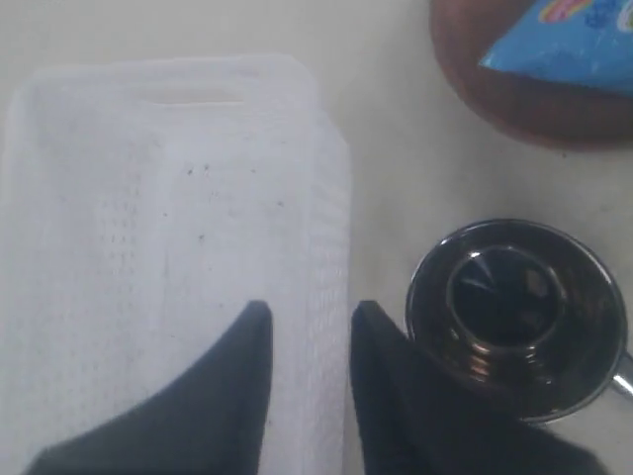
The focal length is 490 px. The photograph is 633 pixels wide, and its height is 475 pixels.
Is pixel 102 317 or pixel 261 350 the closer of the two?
pixel 261 350

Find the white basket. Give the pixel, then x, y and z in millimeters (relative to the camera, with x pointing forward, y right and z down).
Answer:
(149, 198), at (298, -101, -10)

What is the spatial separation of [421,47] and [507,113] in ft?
0.19

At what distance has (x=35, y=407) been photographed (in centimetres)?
23.9

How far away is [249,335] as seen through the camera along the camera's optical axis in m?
0.09

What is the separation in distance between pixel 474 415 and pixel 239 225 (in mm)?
226

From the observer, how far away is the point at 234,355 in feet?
0.28

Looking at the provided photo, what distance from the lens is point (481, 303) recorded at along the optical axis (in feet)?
0.74

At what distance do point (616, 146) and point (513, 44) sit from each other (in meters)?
0.07

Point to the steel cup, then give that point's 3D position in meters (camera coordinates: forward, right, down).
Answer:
[514,308], at (0.220, 0.090, 0.042)

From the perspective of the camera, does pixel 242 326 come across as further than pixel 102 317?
No

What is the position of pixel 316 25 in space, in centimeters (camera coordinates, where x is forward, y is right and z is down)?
(27.6, 0.1, -10.7)

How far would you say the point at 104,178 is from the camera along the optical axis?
0.889 ft

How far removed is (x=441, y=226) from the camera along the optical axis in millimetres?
247

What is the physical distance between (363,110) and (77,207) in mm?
160

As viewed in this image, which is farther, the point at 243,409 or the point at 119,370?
the point at 119,370

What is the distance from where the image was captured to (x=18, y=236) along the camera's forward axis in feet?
0.75

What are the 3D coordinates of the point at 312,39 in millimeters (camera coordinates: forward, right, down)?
(276, -2, -100)

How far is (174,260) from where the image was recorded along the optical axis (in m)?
0.30
